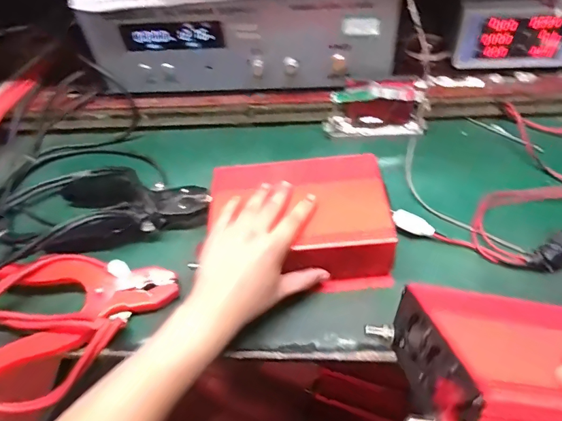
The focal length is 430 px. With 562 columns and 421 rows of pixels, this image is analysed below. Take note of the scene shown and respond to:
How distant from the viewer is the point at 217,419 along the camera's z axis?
1102mm

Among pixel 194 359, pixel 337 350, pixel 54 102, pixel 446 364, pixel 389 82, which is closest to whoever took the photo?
pixel 446 364

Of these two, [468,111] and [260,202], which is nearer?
[260,202]

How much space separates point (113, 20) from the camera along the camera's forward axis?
1.858 ft

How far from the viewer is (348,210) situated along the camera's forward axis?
48.9cm

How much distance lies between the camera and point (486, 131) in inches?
24.91

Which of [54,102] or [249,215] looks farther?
[54,102]

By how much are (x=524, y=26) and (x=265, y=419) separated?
1.03m

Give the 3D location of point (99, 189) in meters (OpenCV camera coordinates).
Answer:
(-0.262, -0.031, 0.641)

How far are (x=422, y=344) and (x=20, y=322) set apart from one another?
16.36 inches

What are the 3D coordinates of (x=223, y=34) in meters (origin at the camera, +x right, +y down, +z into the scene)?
(-0.077, -0.241, 0.596)

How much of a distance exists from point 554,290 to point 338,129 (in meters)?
0.36

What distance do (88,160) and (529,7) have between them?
0.67m

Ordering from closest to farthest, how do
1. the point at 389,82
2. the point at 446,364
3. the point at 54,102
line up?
the point at 446,364 → the point at 389,82 → the point at 54,102

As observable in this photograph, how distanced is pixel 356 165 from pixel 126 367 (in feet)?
1.12

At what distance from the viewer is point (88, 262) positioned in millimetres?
535

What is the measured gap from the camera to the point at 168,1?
1.869ft

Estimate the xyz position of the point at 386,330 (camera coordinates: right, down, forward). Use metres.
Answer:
(0.089, 0.101, 0.359)

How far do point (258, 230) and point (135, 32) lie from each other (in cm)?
34.8

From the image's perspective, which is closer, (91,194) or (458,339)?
(458,339)

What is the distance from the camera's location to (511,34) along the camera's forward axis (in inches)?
23.31

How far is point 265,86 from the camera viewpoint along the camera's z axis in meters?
0.65

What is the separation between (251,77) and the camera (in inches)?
25.29
